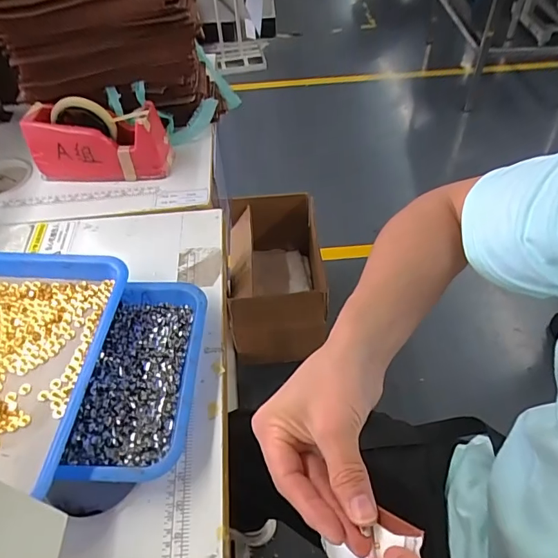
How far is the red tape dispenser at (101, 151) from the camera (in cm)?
68.9
